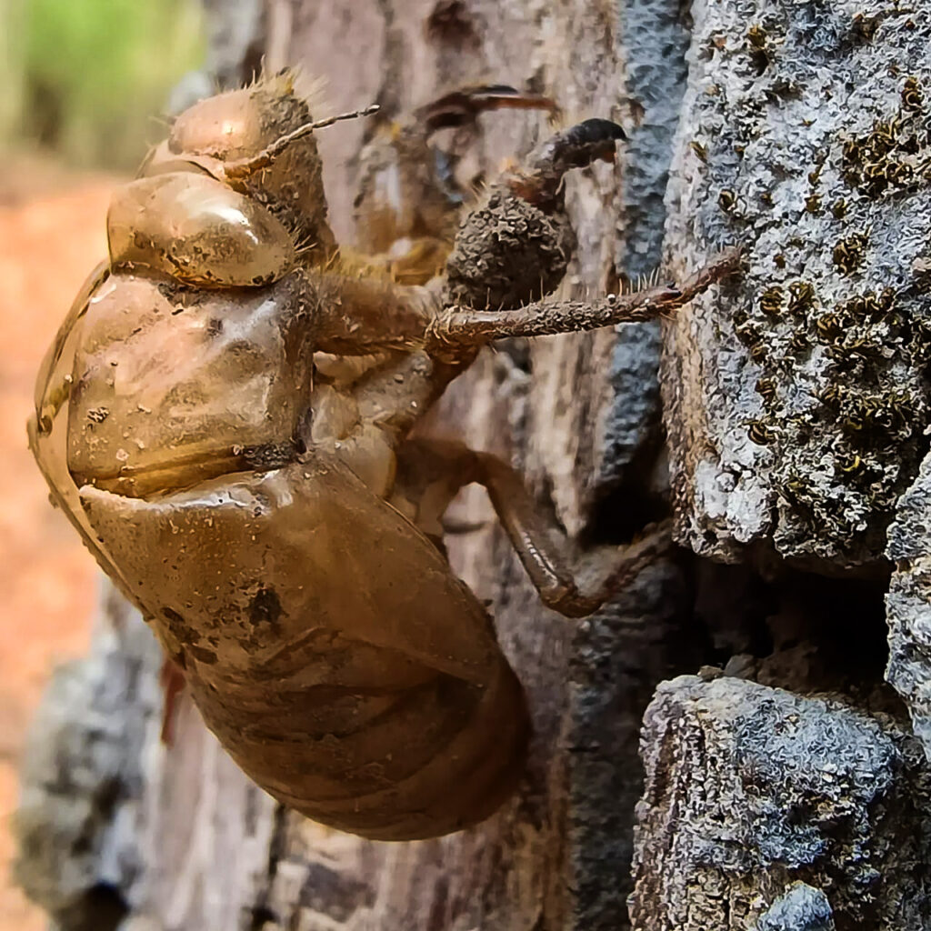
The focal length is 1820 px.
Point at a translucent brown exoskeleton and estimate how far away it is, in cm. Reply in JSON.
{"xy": [314, 459], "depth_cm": 5.2}
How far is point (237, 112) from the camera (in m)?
0.05
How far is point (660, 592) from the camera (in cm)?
5.6
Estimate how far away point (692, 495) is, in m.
0.05
